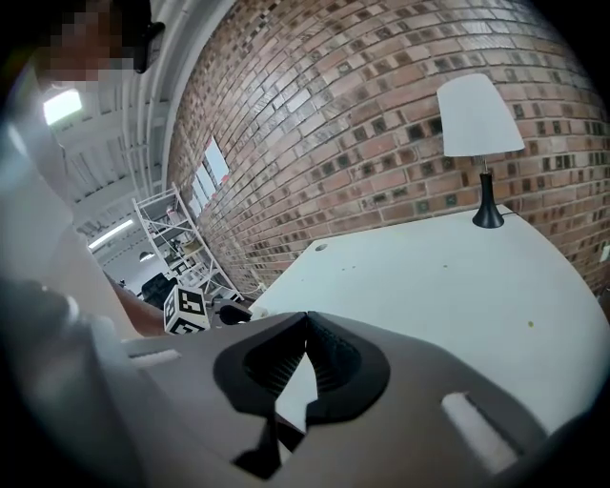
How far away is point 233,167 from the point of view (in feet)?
2.617

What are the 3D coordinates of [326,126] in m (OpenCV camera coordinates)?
(0.072, -0.429, 0.443)

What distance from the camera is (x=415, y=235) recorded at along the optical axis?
0.377 meters

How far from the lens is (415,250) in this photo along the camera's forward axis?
1.068 ft

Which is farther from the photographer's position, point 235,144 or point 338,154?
point 235,144

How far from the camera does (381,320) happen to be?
0.215 m

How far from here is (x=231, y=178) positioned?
0.862 m

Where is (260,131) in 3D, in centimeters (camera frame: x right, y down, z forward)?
(-22.3, -54.1, 57.7)

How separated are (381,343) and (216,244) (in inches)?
75.86

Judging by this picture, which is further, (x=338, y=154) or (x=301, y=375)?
(x=338, y=154)

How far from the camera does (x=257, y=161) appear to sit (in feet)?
2.239

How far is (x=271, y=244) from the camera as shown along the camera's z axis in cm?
98.1

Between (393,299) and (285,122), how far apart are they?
72.0 cm

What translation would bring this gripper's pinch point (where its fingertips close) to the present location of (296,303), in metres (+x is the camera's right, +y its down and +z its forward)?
(-0.019, 0.107, 0.254)

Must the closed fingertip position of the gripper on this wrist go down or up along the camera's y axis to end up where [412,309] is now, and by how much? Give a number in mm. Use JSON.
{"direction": "down", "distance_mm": 62}

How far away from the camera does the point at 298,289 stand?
417mm

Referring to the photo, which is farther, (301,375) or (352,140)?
(352,140)

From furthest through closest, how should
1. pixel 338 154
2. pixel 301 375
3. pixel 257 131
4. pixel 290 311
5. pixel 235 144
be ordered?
pixel 235 144
pixel 257 131
pixel 338 154
pixel 290 311
pixel 301 375

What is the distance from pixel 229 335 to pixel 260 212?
87.7cm

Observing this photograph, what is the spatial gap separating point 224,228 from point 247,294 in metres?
1.108

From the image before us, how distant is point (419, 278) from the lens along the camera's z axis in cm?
24.7

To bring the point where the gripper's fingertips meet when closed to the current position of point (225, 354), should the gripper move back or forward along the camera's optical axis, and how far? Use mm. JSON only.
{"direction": "back", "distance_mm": 57}

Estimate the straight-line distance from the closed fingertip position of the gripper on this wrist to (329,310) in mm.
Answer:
218

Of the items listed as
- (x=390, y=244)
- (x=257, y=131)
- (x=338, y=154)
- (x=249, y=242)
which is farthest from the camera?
(x=249, y=242)

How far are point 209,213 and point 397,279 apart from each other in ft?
5.372

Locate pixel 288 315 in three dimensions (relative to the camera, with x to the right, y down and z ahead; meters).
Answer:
(-0.013, 0.052, 0.096)

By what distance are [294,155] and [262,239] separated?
0.624 metres
